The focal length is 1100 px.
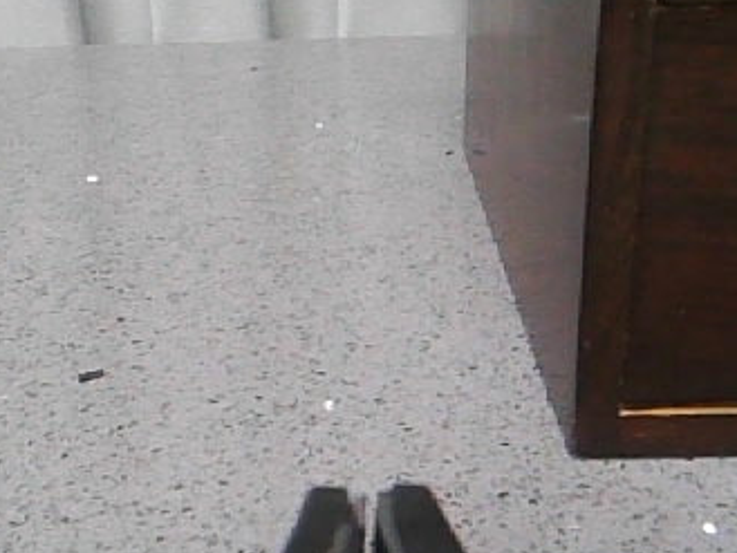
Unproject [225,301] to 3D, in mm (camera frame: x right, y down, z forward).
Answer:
(-49, 8, 376)

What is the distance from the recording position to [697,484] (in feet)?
0.89

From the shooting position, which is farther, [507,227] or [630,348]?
[507,227]

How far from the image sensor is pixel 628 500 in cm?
26.7

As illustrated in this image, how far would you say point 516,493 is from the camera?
0.27 metres

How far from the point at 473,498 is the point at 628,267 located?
6.7 centimetres

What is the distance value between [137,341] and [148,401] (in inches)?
1.53

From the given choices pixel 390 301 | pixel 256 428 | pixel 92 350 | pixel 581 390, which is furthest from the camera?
pixel 390 301

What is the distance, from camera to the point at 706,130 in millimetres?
249

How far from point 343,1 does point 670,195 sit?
1.676 feet

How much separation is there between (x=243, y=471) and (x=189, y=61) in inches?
17.50

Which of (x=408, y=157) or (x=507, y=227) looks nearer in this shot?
(x=507, y=227)

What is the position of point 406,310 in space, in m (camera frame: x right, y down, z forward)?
(0.013, 0.011, 0.366)

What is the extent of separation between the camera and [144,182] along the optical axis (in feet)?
1.59

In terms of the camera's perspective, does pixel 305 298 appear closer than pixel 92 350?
No

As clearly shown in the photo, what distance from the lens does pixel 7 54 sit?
0.70 metres

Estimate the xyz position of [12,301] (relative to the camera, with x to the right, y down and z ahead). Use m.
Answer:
(-0.122, 0.008, 0.379)

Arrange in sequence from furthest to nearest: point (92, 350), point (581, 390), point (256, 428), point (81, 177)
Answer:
point (81, 177), point (92, 350), point (256, 428), point (581, 390)

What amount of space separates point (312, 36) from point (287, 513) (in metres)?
0.52

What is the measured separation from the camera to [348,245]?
1.373 ft

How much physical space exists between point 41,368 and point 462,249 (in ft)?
0.52

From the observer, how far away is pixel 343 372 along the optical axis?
32.8 centimetres

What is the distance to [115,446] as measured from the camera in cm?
29.5
